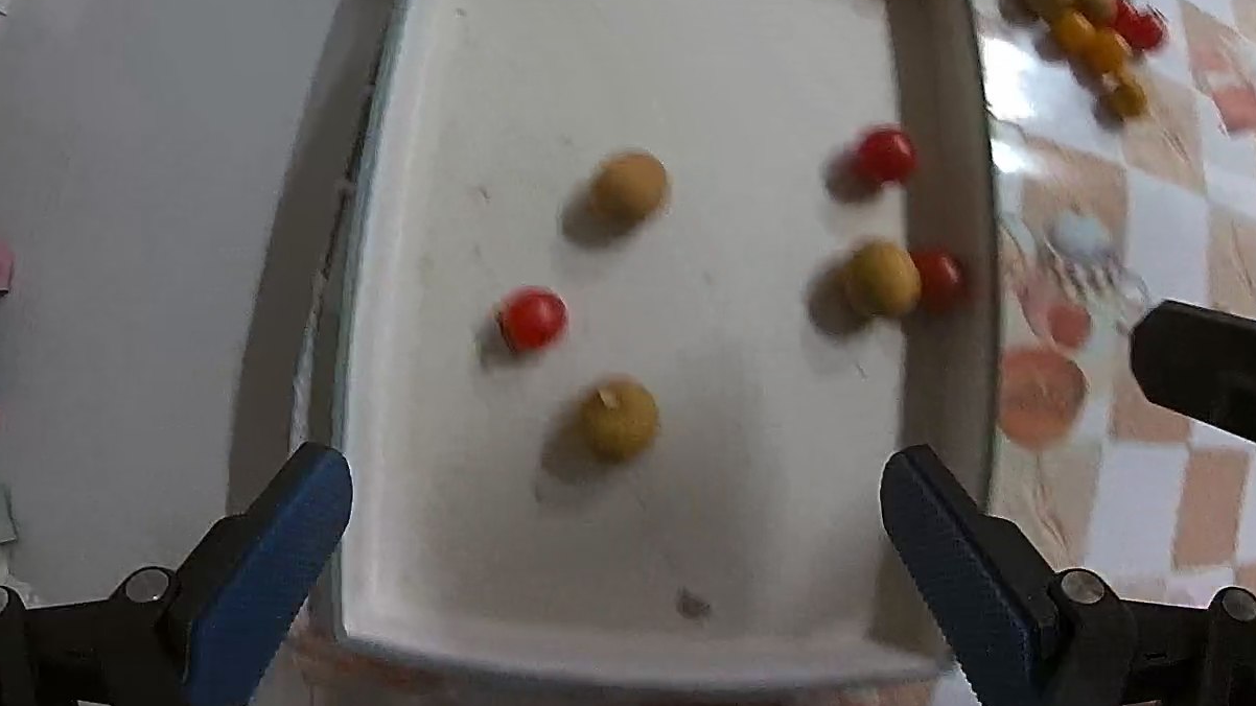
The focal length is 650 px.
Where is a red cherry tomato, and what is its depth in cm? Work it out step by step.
Position in the image: (531, 321)
Opposite edges: (501, 333), (562, 303)
Size in the image = √((562 - 501)² + (333 - 303)²) = 68 px
Physical size ≈ 2.2 cm
Depth = focal length × physical size / size in the image = 650 × 2.2 / 68 = 21.0 cm
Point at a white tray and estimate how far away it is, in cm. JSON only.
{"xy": [548, 47], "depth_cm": 23.7}
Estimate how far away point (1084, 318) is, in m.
0.224
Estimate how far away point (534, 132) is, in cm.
23.2
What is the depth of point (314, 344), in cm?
22.6
